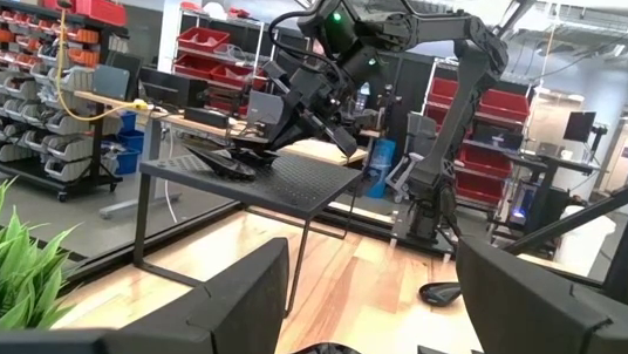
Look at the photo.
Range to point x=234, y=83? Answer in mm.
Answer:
3925 millimetres
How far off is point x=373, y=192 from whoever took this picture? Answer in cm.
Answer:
352 centimetres
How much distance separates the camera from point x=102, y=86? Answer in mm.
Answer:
2476 millimetres
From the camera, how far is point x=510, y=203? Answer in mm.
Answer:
3851 millimetres
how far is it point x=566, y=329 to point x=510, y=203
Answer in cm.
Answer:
431 centimetres
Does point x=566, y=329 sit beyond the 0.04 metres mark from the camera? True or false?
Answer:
true
